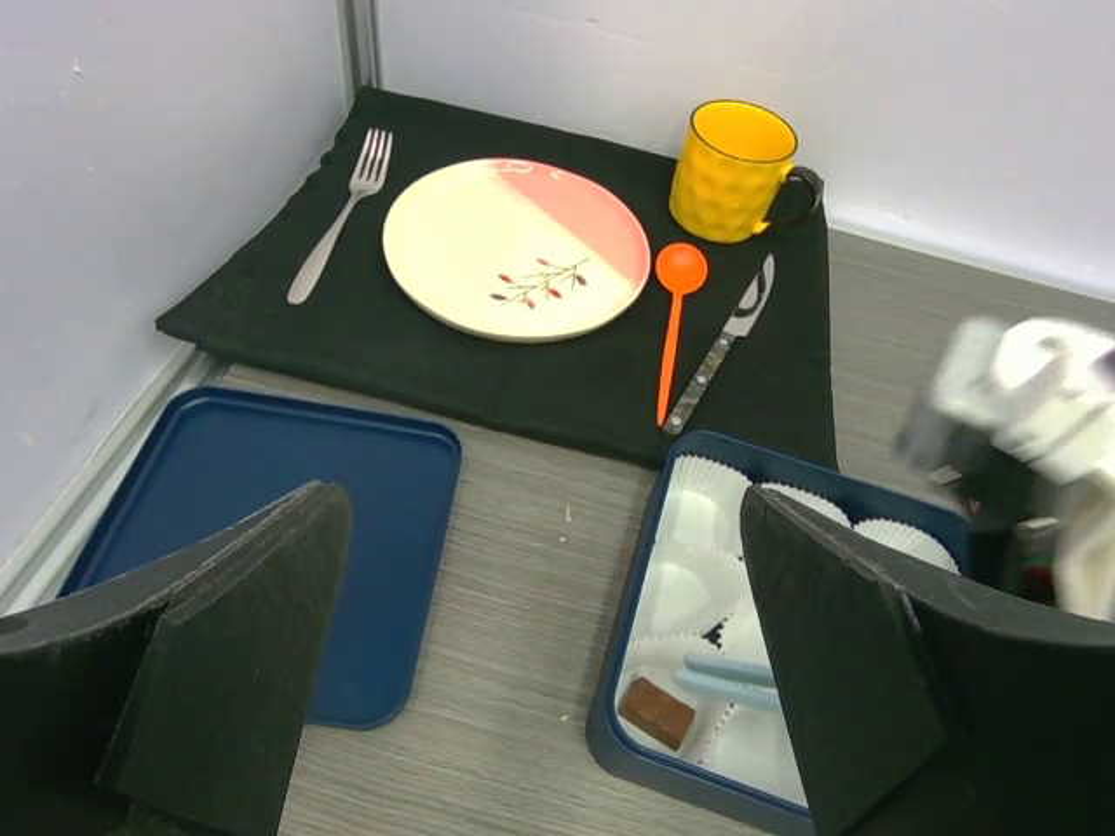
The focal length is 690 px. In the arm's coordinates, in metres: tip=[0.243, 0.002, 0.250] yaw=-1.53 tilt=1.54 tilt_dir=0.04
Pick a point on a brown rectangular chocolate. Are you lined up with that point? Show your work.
Brown rectangular chocolate: pixel (659, 714)
Going straight down, the gripper lands at: (489, 751)
Offset right in the image ≈ 0.083 m
Offset up in the image ≈ 0.016 m
Image right, in the arm's axes = (cos(yaw), sin(yaw)) = (cos(-1.53), sin(-1.53)) = (0.041, -0.999)
Image up, in the arm's axes = (-sin(yaw), cos(yaw)) = (0.999, 0.041)
Move = offset right × image right + offset up × image up = 0.083 × (0.041, -0.999) + 0.016 × (0.999, 0.041) = (0.019, -0.082) m
Goal = tip + move = (0.243, 0.002) + (0.019, -0.082) = (0.262, -0.080) m
Distance to move = √(0.019² + (-0.082)²) = 0.084 m
Lined up (within 0.02 m)? 0.084 ≥ 0.02, so no
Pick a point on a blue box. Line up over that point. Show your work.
Blue box: pixel (664, 774)
Going straight down, the gripper lands at: (489, 751)
Offset right in the image ≈ 0.076 m
Offset up in the image ≈ -0.016 m
Image right, in the arm's axes = (cos(yaw), sin(yaw)) = (cos(-1.53), sin(-1.53)) = (0.041, -0.999)
Image up, in the arm's axes = (-sin(yaw), cos(yaw)) = (0.999, 0.041)
Move = offset right × image right + offset up × image up = 0.076 × (0.041, -0.999) + (-0.016) × (0.999, 0.041) = (-0.013, -0.077) m
Goal = tip + move = (0.243, 0.002) + (-0.013, -0.077) = (0.230, -0.075) m
Distance to move = √((-0.013)² + (-0.077)²) = 0.078 m
Lined up before moving (within 0.02 m)? 0.078 ≥ 0.02, so no
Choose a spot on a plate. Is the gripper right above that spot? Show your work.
Plate: pixel (516, 251)
Going straight down, the gripper lands at: (489, 751)
Offset right in the image ≈ -0.001 m
Offset up in the image ≈ 0.355 m
Image right, in the arm's axes = (cos(yaw), sin(yaw)) = (cos(-1.53), sin(-1.53)) = (0.041, -0.999)
Image up, in the arm's axes = (-sin(yaw), cos(yaw)) = (0.999, 0.041)
Move = offset right × image right + offset up × image up = -0.001 × (0.041, -0.999) + 0.355 × (0.999, 0.041) = (0.355, 0.016) m
Goal = tip + move = (0.243, 0.002) + (0.355, 0.016) = (0.598, 0.018) m
Distance to move = √(0.355² + 0.016²) = 0.355 m
Lined up (within 0.02 m)? 0.355 ≥ 0.02, so no
